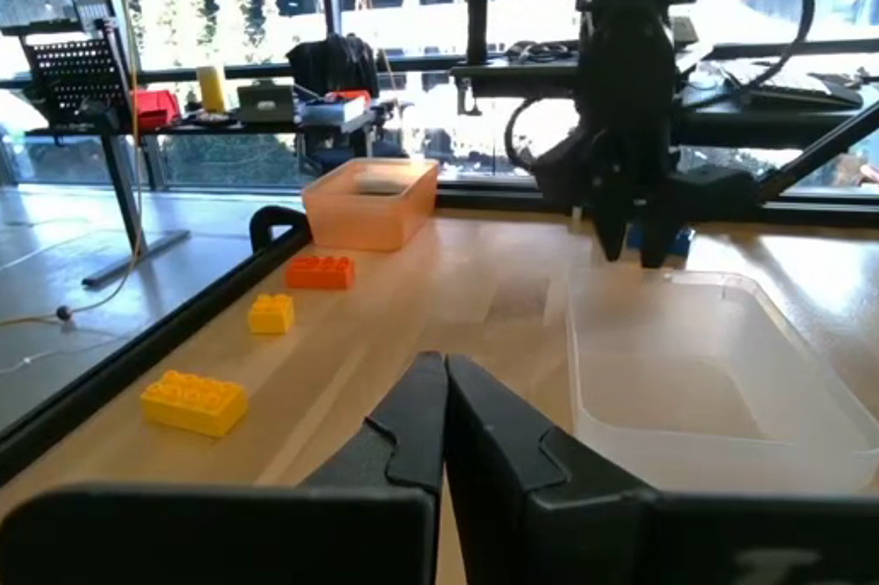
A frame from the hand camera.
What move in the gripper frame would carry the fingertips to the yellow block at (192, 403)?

left 0.142 m / down 0.142 m / forward 0.217 m

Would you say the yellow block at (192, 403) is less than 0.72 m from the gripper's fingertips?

yep

